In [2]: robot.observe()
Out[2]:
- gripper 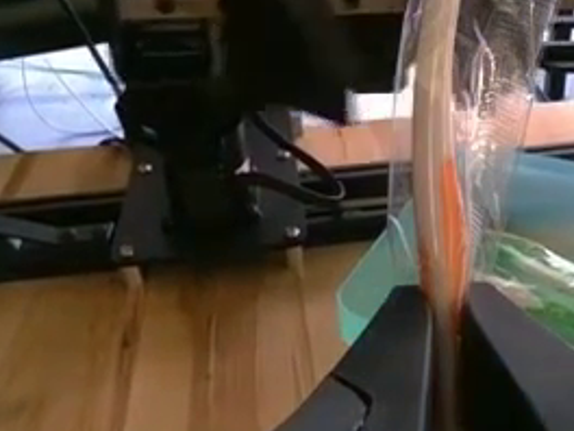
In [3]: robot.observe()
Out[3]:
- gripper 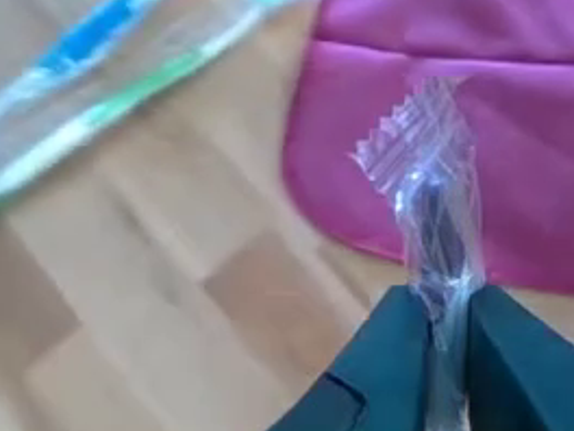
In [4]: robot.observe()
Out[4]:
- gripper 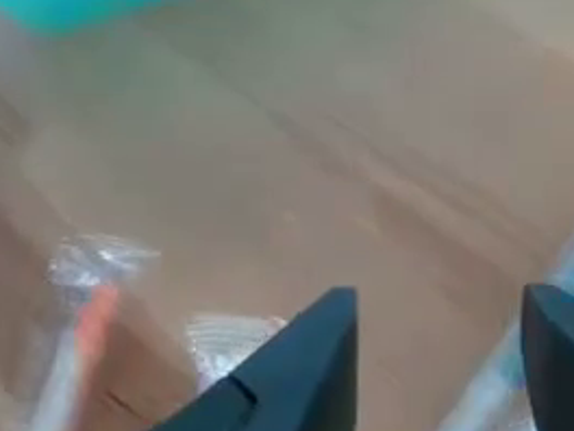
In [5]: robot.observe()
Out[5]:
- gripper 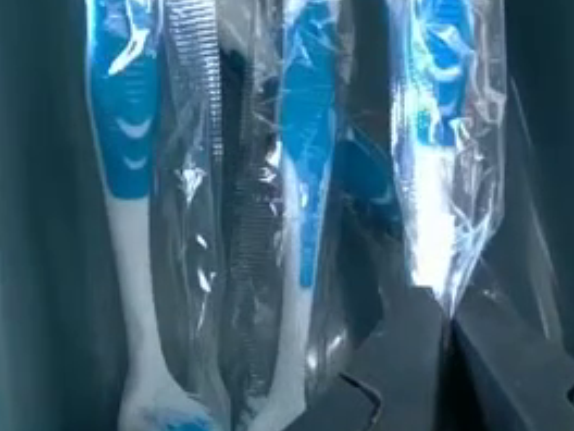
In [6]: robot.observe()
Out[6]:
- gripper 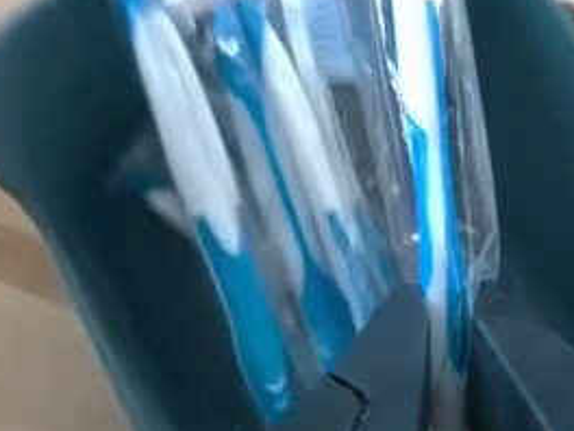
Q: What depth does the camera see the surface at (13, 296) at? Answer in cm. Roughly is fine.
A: 23 cm
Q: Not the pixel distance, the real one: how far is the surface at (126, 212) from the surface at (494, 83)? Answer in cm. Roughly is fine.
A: 12 cm
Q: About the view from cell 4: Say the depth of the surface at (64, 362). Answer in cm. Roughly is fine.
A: 21 cm
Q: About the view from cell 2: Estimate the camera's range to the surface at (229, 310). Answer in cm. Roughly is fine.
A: 45 cm
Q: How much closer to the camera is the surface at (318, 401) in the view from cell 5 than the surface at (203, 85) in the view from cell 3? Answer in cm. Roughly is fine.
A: 26 cm
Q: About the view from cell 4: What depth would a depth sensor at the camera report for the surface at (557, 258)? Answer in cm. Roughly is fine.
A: 18 cm
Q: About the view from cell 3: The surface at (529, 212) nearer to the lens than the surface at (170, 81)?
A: yes
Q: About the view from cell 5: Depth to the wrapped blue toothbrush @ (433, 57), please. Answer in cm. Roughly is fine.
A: 11 cm
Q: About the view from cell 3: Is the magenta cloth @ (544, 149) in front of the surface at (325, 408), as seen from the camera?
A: no
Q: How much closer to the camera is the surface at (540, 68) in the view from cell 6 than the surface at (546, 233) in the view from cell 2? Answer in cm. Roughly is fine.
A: 27 cm
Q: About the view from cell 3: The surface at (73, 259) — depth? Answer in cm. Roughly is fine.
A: 31 cm
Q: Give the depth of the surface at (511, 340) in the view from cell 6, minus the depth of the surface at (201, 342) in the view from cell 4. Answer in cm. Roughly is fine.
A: -12 cm
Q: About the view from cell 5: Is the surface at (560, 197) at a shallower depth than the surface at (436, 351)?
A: no
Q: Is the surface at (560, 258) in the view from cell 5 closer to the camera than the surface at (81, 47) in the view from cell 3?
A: yes
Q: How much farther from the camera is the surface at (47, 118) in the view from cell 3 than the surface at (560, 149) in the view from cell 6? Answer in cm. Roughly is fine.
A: 14 cm
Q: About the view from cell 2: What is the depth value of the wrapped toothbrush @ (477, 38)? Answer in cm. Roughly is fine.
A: 10 cm
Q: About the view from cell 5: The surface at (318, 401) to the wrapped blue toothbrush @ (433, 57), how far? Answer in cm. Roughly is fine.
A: 7 cm
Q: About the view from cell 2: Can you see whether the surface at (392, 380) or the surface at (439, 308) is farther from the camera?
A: the surface at (439, 308)
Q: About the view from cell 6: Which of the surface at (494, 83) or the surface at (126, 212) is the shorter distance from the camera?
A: the surface at (494, 83)
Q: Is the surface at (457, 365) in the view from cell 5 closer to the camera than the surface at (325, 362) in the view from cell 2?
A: yes
